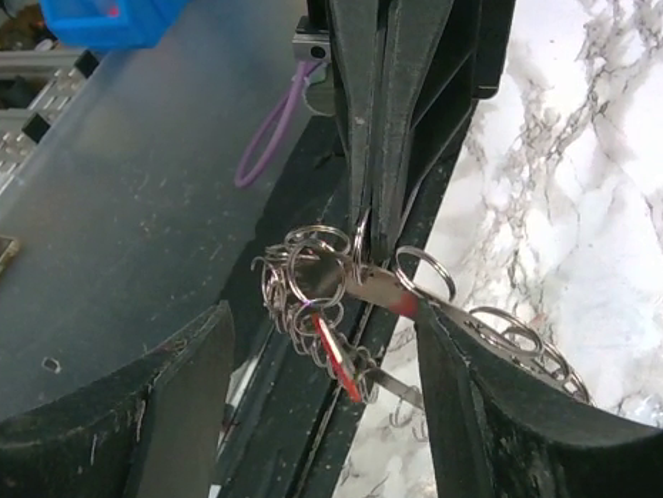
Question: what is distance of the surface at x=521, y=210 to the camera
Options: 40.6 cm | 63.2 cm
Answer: 40.6 cm

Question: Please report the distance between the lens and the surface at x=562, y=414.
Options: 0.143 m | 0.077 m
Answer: 0.077 m

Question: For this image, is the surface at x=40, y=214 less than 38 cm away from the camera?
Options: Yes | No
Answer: No

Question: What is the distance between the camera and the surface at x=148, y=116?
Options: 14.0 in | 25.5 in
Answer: 25.5 in

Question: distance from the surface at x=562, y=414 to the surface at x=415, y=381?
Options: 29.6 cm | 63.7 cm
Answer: 29.6 cm

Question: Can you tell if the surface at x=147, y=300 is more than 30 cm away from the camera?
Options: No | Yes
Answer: Yes

